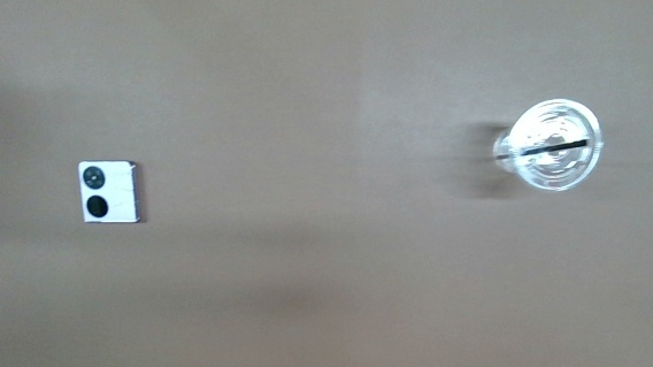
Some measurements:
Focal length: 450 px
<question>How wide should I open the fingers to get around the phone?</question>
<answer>7.9 cm.</answer>
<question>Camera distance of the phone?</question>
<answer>61.5 cm.</answer>
